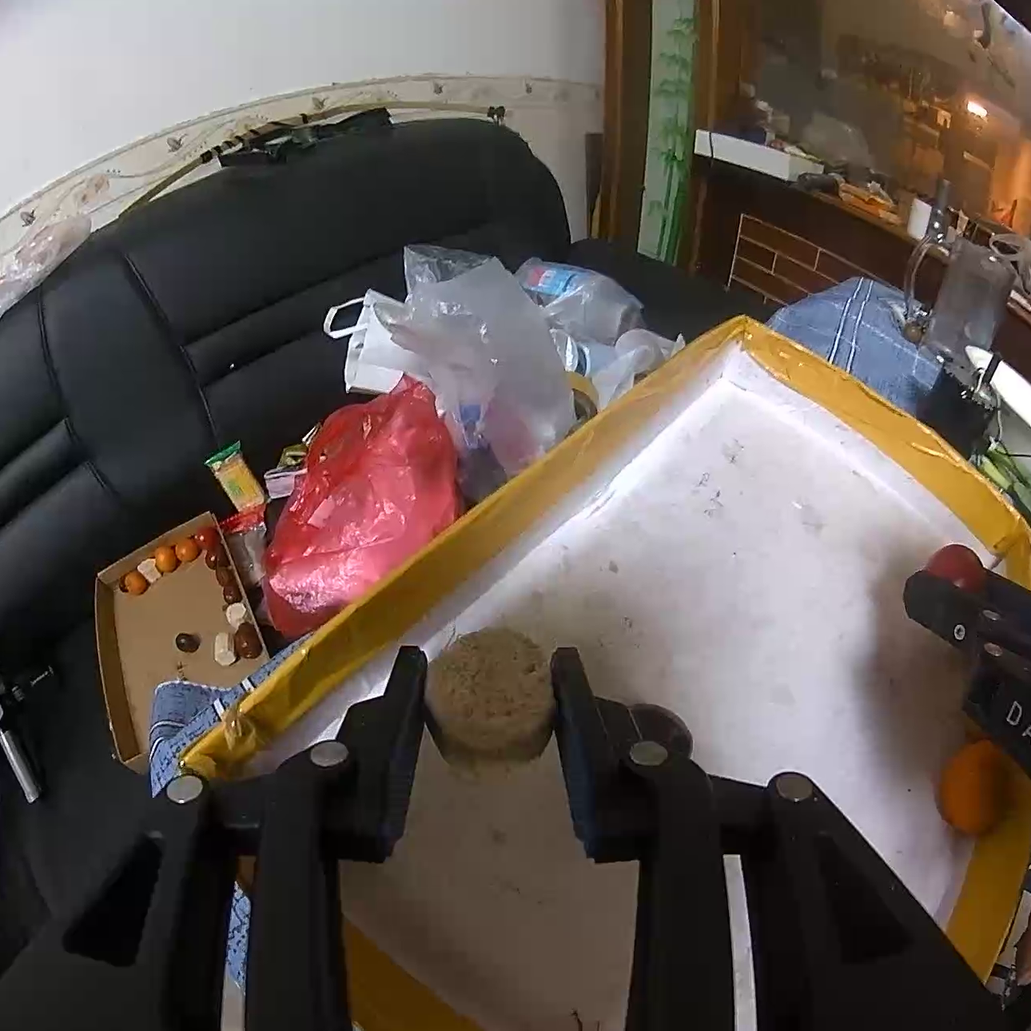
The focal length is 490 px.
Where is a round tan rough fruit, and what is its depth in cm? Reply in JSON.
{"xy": [488, 699], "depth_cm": 9.6}
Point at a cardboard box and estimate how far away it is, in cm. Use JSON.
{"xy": [173, 622], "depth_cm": 49.0}
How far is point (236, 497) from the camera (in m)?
0.630
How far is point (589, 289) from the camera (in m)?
0.675
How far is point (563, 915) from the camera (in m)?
0.096
